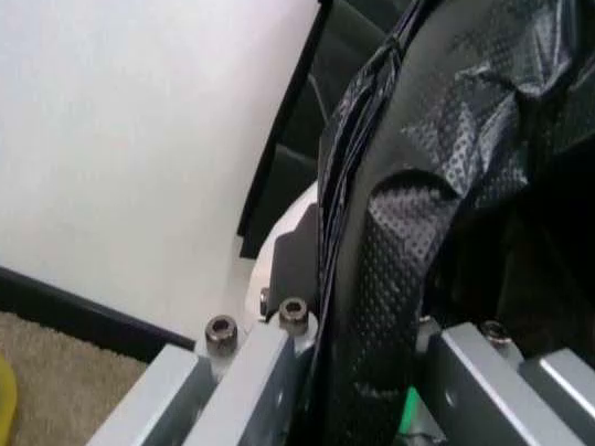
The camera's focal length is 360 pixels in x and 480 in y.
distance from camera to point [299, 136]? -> The range from the camera to point [299, 136] is 37.8 cm.
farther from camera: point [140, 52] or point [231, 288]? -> Seen from the camera, of point [140, 52] and point [231, 288] the further one is point [231, 288].
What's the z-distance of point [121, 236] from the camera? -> The depth of point [121, 236] is 43.9 cm.
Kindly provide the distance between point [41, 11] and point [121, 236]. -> A straight line from point [41, 11] to point [121, 236] would be 19.3 cm long.
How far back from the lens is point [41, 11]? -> From the lens, point [41, 11] is about 34.1 cm away.
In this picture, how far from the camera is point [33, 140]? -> Seen from the camera, point [33, 140] lies at a depth of 38.4 cm.
